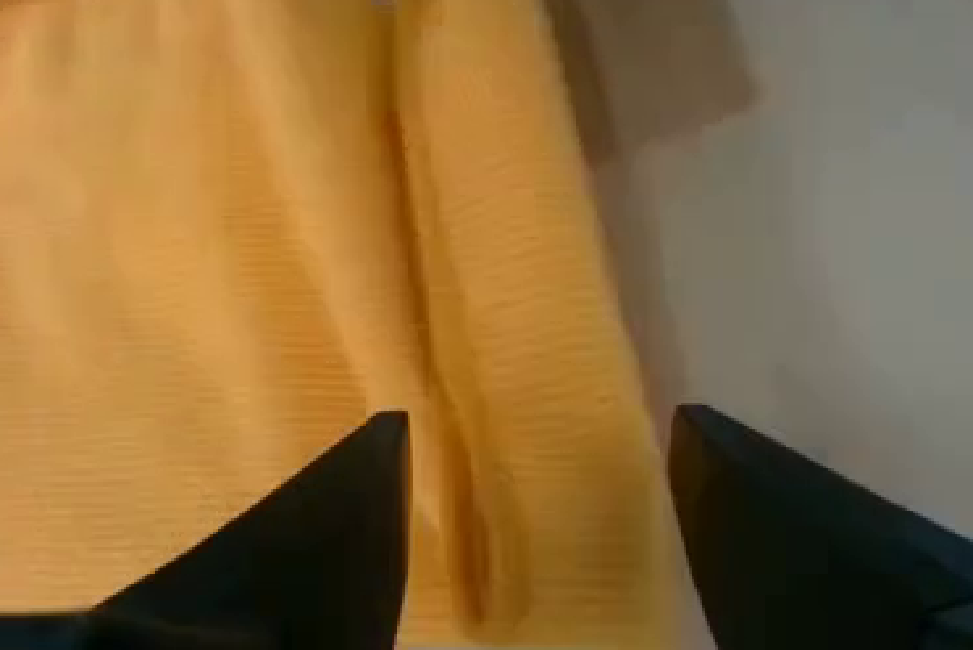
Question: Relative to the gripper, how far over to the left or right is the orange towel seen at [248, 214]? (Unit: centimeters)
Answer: 5.2 centimetres left, approximately.

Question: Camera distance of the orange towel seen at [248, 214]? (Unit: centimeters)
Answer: Maybe 17.1 centimetres.

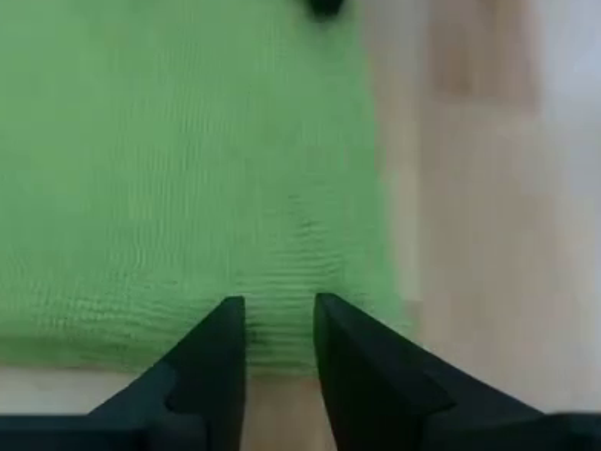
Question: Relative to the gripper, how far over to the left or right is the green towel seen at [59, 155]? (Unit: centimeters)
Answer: 5.7 centimetres left, approximately.

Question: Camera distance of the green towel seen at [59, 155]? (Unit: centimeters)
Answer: Maybe 13.4 centimetres.

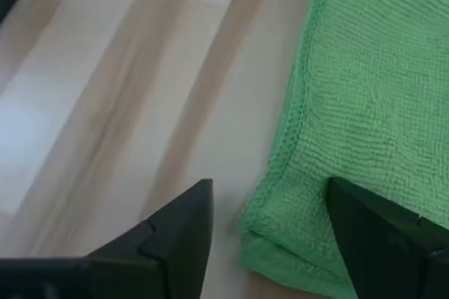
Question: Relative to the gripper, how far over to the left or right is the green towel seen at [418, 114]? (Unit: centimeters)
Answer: 5.6 centimetres right, approximately.

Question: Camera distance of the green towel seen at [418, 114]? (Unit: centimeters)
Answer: Maybe 12.0 centimetres.

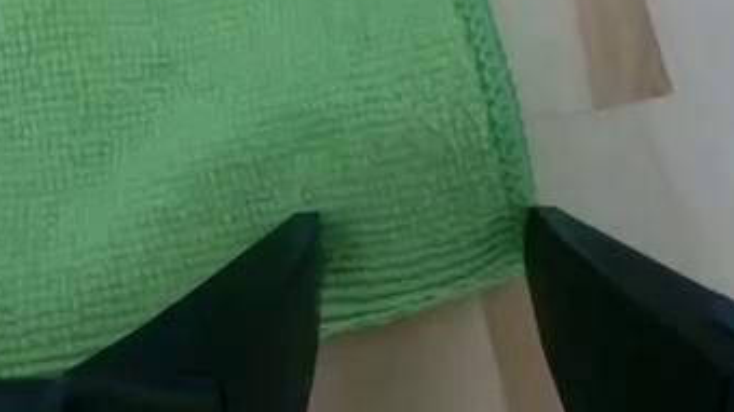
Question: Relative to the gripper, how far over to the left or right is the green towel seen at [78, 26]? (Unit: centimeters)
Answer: 6.0 centimetres left, approximately.

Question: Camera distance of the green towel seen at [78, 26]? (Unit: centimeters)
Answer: Maybe 12.5 centimetres.

